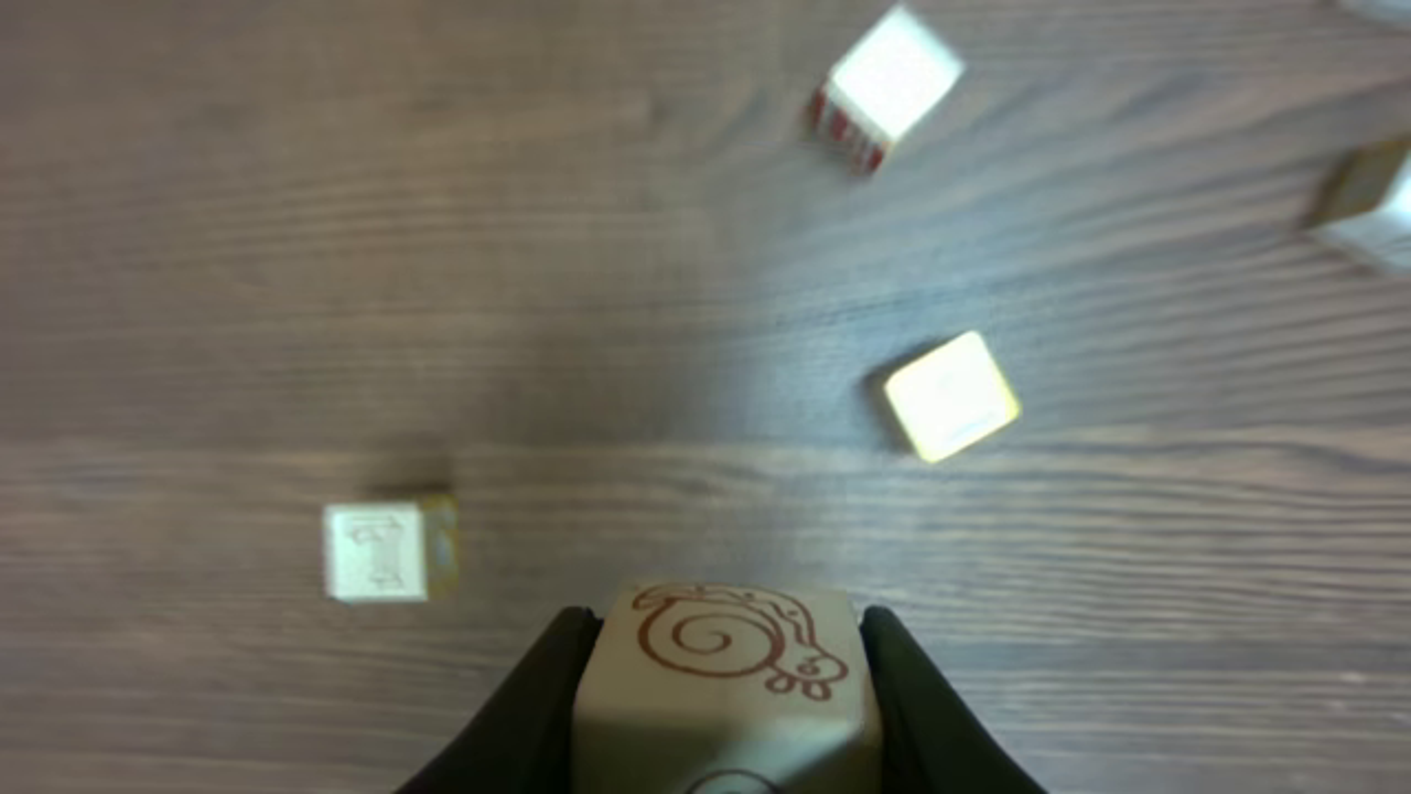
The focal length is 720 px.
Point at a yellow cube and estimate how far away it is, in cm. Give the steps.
Location: (953, 400)
Endpoints: (900, 425), (999, 371)
Size in the image = sqrt((999 - 900)^2 + (425 - 371)^2) = 113 px
Actual size ≈ 3.3 cm
Depth = focal length * actual size / size in the image = 720 * 3.3 / 113 = 21.0 cm
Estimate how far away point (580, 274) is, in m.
0.248
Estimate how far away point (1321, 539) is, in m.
0.237
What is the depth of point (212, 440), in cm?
25.4
